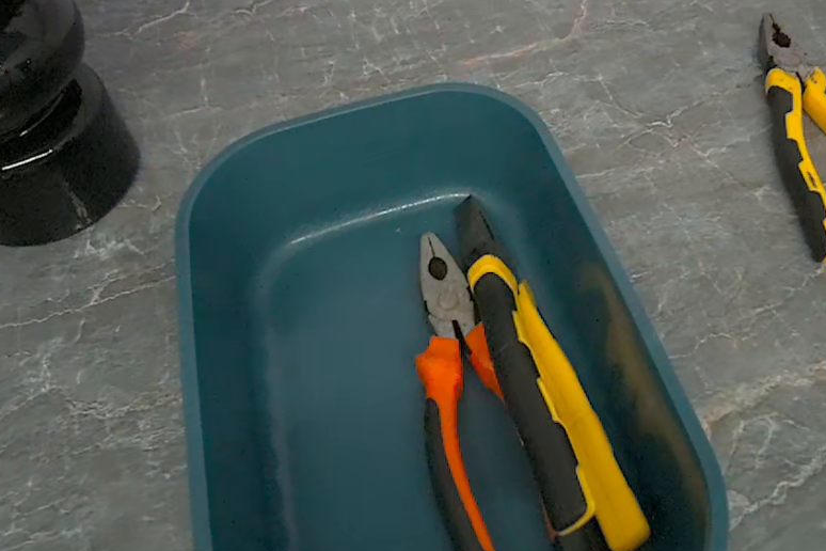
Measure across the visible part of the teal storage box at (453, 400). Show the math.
Actual size ≈ 16.7 cm
Edge pixels: (194, 527), (643, 308)
Apparent size = √((643 − 194)² + (527 − 308)²) = 500 px
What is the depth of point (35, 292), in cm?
36.1
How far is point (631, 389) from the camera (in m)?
0.28
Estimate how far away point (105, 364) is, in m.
0.34
